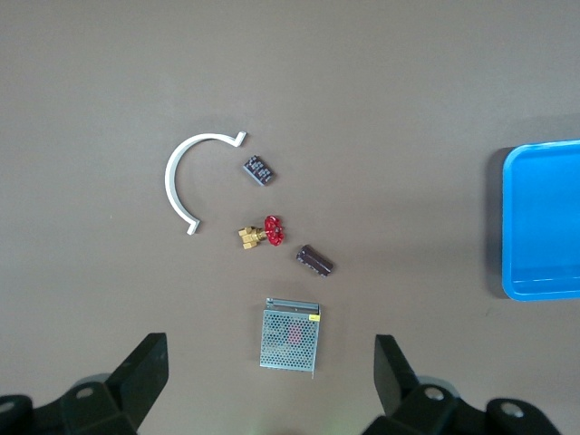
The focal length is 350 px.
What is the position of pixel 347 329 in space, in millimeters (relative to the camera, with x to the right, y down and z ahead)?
(101, 200, 649)

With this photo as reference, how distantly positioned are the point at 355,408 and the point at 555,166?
0.561 meters

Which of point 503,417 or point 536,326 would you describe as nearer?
point 503,417

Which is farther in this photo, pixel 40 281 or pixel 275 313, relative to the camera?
pixel 40 281

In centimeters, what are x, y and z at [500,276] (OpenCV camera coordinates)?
(37.0, 9.9, 62.1)

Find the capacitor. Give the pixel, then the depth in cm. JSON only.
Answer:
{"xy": [314, 259], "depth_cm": 61.0}

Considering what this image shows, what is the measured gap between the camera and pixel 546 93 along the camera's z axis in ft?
1.866

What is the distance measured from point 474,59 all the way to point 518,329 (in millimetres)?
480

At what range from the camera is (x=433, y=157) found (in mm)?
593

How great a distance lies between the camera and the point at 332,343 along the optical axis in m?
0.655

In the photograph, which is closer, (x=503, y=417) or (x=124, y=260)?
(x=503, y=417)

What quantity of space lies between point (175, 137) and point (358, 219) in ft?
1.145

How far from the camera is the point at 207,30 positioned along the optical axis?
577mm

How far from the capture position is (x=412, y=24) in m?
0.561

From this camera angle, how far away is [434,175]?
0.598m

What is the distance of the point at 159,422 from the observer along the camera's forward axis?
2.295ft

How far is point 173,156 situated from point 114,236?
0.192 meters

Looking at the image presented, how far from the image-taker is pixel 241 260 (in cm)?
63.8
